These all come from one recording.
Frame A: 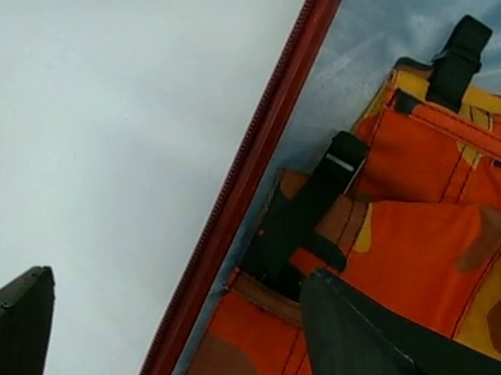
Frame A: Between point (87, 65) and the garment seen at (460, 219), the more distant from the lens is point (87, 65).
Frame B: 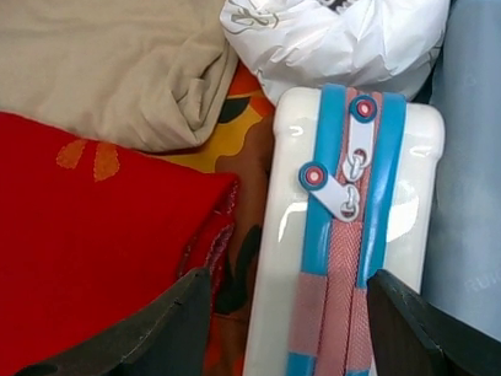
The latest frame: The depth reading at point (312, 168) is 20.0 cm.
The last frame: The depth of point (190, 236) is 26.6 cm.
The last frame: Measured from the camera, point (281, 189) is 21.7 cm away.
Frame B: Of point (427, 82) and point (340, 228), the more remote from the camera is point (427, 82).
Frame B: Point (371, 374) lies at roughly 19.8 cm from the camera.
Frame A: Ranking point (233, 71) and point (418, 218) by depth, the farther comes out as point (233, 71).
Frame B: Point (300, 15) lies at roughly 25.1 cm from the camera.
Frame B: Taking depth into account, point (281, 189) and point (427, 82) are 13.3 cm apart.
